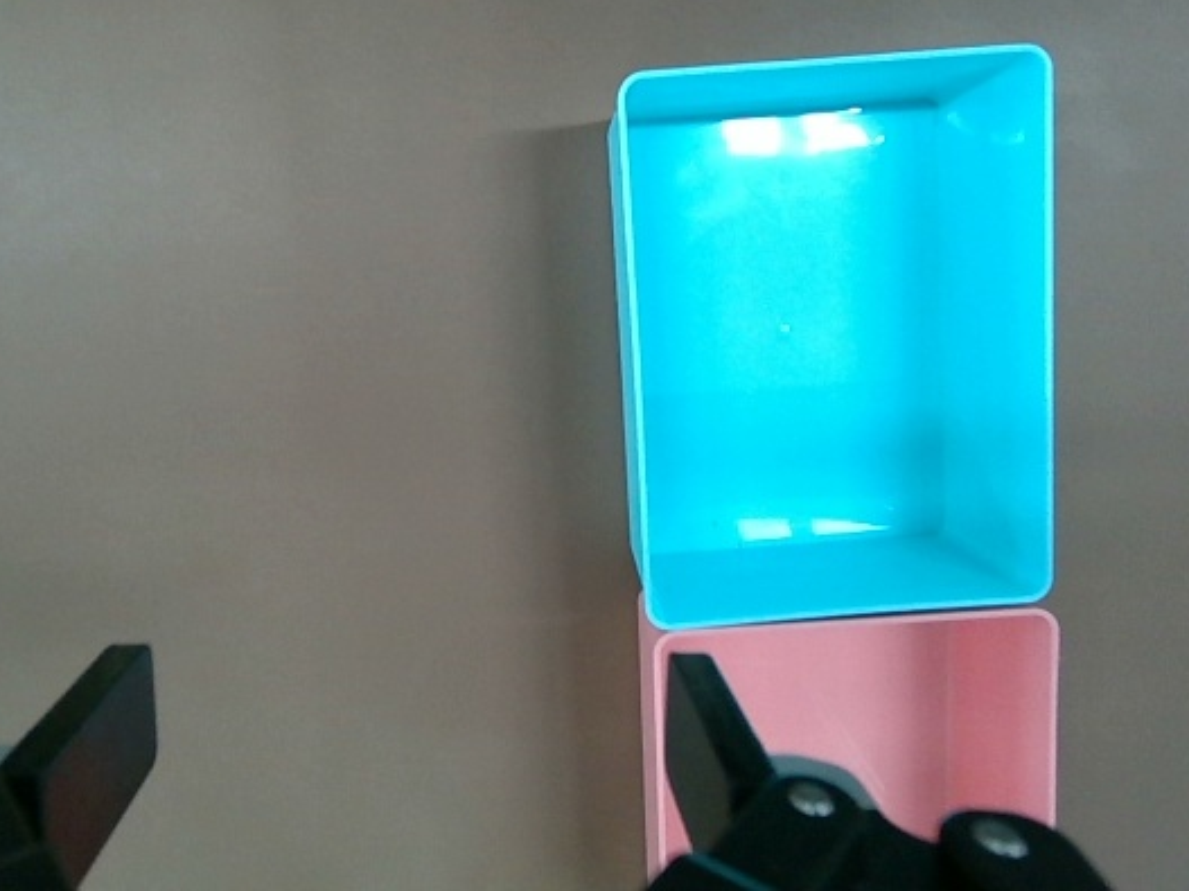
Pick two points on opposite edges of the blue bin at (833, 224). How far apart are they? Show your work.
True span ≈ 32.8 cm
Edges: (826, 59), (859, 613)
Apparent span = √((859 − 826)² + (613 − 59)²) = 555 px
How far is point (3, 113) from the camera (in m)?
0.584
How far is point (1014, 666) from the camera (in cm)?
55.4
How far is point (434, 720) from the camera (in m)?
0.626
